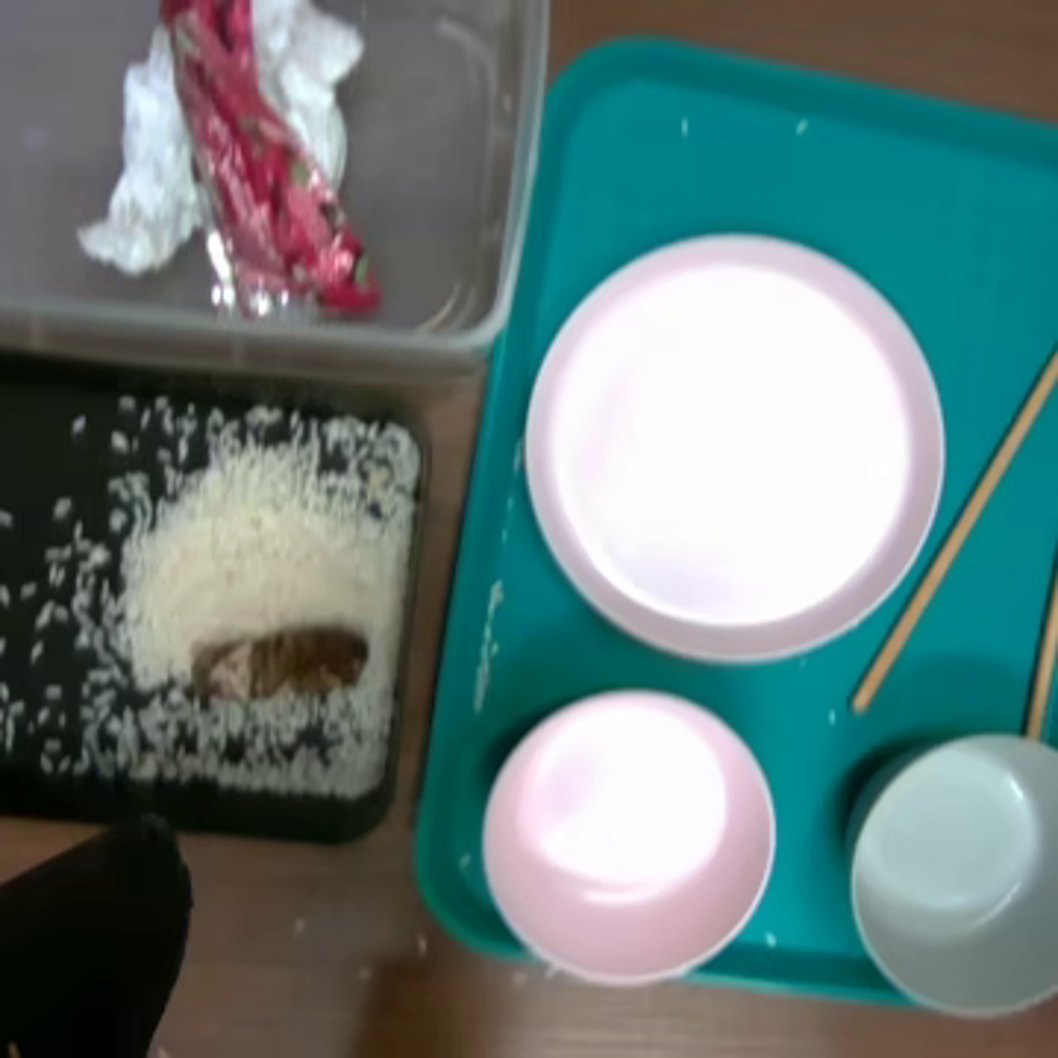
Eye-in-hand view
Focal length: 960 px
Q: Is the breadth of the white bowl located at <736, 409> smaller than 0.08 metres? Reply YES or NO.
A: NO
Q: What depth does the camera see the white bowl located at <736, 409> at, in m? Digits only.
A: 0.435
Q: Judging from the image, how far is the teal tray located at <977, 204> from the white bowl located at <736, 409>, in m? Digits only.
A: 0.154
